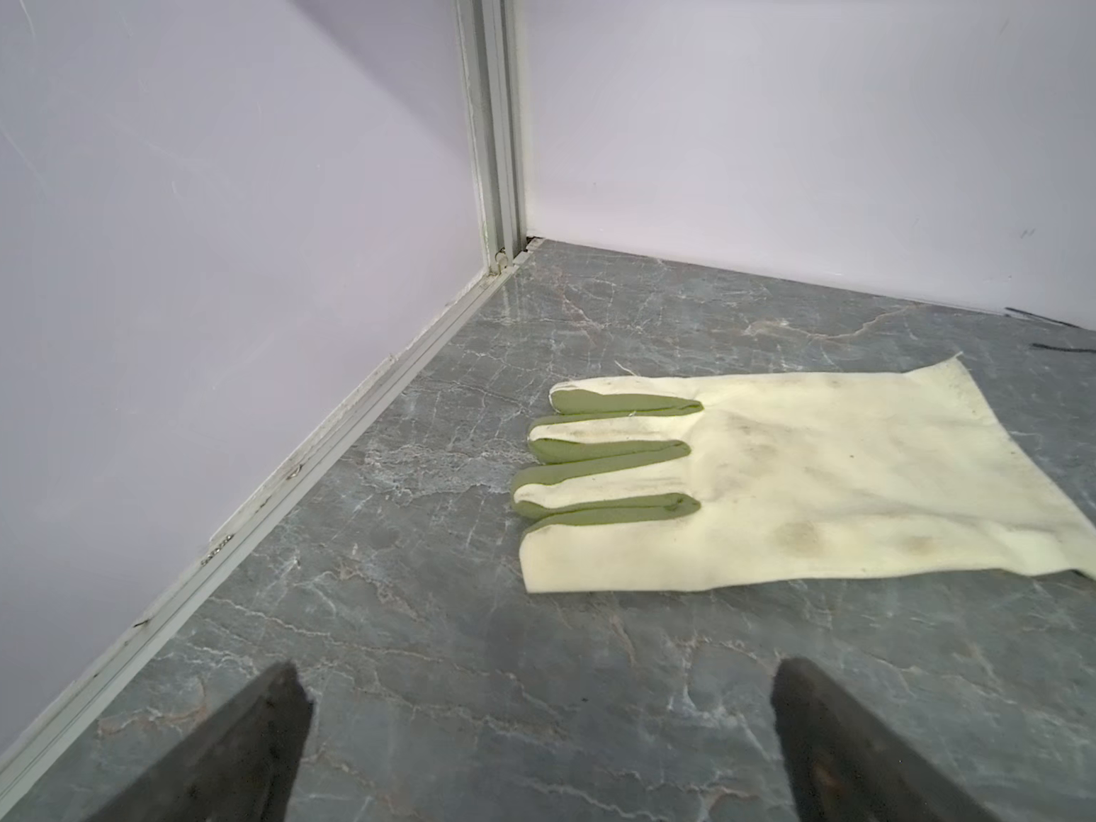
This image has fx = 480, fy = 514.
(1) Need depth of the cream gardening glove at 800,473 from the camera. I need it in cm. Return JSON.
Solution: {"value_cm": 24}
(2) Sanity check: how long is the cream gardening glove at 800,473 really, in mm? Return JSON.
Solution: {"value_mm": 265}
